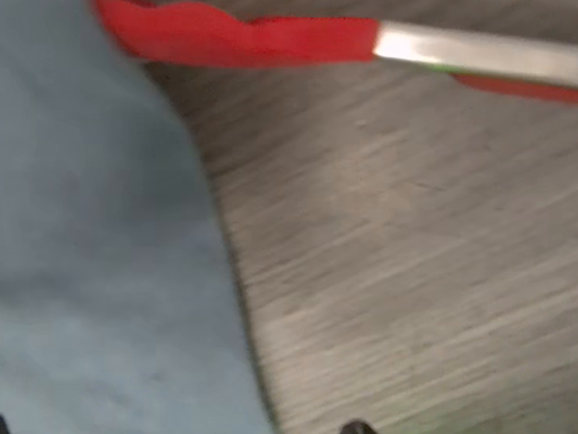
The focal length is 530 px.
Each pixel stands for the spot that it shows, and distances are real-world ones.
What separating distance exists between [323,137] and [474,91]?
3.3 cm

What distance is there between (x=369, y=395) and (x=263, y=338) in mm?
31

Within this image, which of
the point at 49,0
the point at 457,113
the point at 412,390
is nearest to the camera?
the point at 49,0

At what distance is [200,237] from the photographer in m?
0.13

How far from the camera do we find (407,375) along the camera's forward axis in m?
0.15

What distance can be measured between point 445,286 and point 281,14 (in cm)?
7.2

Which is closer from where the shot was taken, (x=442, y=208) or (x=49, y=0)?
(x=49, y=0)

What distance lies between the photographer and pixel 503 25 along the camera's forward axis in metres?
0.12

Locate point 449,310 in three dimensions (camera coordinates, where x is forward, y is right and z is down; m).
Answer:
(0.142, 0.036, 0.020)

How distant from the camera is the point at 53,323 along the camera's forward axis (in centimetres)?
13.2

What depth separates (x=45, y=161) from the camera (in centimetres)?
11.7

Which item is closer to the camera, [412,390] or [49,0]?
[49,0]

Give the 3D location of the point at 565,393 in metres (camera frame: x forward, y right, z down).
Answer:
(0.153, 0.064, 0.039)

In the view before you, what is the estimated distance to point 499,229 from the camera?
0.14 m

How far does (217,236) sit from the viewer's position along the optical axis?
0.421ft

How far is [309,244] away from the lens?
0.13 metres

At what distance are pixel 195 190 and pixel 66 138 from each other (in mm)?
32

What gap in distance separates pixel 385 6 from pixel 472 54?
0.02 meters

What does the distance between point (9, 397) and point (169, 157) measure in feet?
0.25

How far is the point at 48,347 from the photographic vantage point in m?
0.13

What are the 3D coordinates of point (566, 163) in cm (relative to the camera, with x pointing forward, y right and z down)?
(13.1, 5.9, -1.2)

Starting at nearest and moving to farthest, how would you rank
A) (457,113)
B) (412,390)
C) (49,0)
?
1. (49,0)
2. (457,113)
3. (412,390)
